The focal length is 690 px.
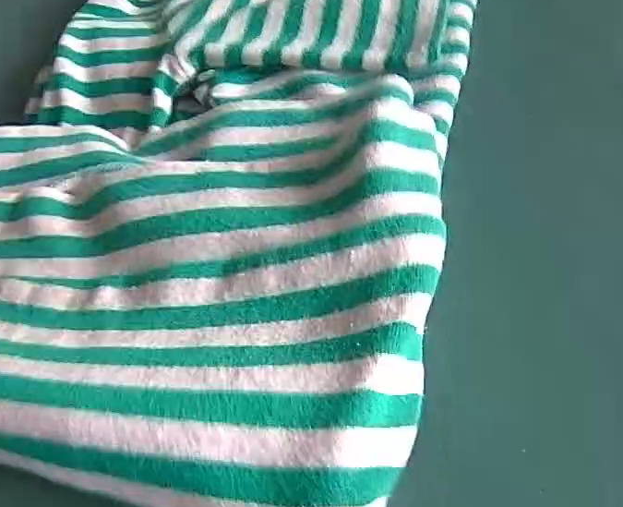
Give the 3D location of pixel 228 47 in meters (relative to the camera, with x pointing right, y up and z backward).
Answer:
(-0.039, 0.098, -0.313)

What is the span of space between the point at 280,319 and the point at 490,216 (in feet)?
0.282

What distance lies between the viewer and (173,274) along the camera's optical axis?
22.7cm

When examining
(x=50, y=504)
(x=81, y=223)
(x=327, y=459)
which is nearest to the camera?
(x=327, y=459)

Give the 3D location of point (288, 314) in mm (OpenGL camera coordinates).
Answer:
(-7, -18, -200)

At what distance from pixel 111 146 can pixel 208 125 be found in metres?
0.051

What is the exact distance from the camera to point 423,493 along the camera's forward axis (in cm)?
17.7

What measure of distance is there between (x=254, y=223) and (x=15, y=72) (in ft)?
1.129

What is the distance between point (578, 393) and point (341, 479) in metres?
0.074

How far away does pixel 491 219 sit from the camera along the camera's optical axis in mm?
233

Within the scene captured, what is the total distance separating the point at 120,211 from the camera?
0.252 metres

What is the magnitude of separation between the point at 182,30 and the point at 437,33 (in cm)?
13.4

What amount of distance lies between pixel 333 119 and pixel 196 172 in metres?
0.054

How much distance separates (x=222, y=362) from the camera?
0.634ft

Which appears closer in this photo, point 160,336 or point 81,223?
point 160,336

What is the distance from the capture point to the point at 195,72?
316 mm

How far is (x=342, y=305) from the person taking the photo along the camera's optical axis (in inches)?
7.69

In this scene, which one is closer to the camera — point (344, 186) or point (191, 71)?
point (344, 186)

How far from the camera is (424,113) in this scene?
0.267 metres

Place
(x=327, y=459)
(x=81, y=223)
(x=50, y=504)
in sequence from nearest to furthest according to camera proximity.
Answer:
(x=327, y=459) → (x=50, y=504) → (x=81, y=223)

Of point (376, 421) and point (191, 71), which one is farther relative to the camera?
point (191, 71)

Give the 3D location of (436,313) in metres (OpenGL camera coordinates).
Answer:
(0.039, -0.019, -0.213)

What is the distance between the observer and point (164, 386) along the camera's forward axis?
0.631 ft
